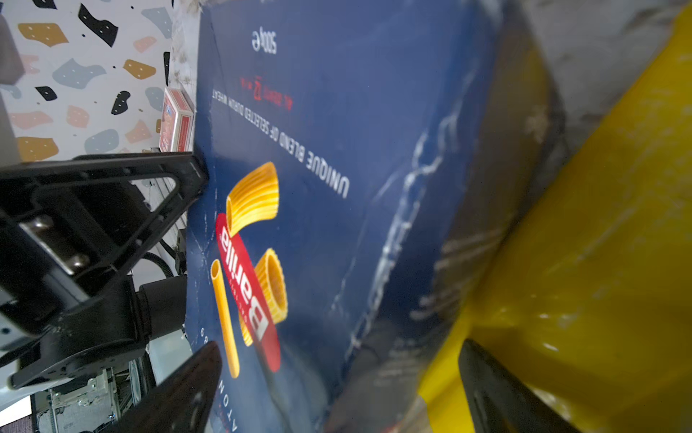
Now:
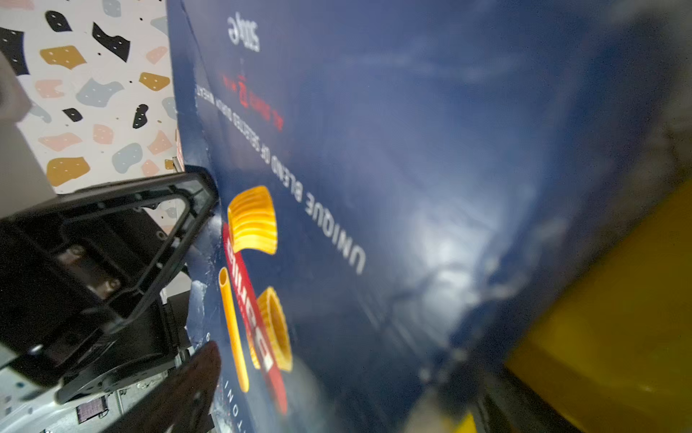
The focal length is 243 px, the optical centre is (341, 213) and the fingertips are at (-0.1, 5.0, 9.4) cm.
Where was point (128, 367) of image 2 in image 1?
[96, 351]
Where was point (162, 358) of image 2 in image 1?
[132, 345]
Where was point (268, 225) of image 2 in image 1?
[270, 194]
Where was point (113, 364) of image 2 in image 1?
[79, 348]
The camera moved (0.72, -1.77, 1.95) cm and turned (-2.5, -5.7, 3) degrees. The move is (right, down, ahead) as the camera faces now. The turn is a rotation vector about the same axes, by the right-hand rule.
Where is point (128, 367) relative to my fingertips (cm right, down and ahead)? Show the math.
Same point in image 1: (96, 351)
Lens distortion: small
Without the rotation = (96, 351) rotated by (2.5, 5.7, -3) degrees = (151, 337)
Parallax in y = 337 − 367 = -30 px
Pixels from centre = 337 − 213 = 124 px
Depth = (focal length × move down − pixels from centre × move ahead) ÷ parallax = (243 × (-1.77) − 124 × 1.95) ÷ (-30) = (-430.11 − 241.8) ÷ (-30) = -671.91 ÷ (-30) = 22.4 cm
Right of the camera ≈ -19.6 cm
Down from the camera ≈ 13.3 cm
From the fingertips = (right, down, depth) − fingertips = (-19.6, 13.3, 22.4) − (-0.1, 5.0, 9.4) = (-19.5, 8.3, 13.0) cm
Between the fingers? no
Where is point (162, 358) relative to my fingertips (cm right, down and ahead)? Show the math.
Same point in image 1: (132, 345)
Lens distortion: small
Without the rotation = (132, 345) rotated by (2.5, 5.7, -3) degrees = (181, 332)
Parallax in y = 332 − 358 = -26 px
Pixels from centre = 332 − 213 = 119 px
Depth = (focal length × move down − pixels from centre × move ahead) ÷ parallax = (243 × (-1.77) − 119 × 1.95) ÷ (-26) = (-430.11 − 232.05) ÷ (-26) = -662.16 ÷ (-26) = 25.5 cm
Right of the camera ≈ -18.8 cm
Down from the camera ≈ 14.3 cm
From the fingertips = (right, down, depth) − fingertips = (-18.8, 14.3, 25.5) − (-0.1, 5.0, 9.4) = (-18.7, 9.3, 16.1) cm
Between the fingers? no
